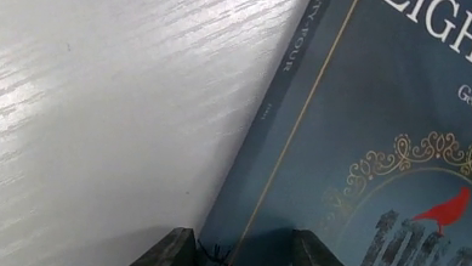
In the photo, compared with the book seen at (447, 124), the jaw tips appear lower.
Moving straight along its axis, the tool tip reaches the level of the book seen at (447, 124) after 3.6 centimetres.
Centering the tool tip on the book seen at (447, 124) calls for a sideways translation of 6.9 centimetres right.
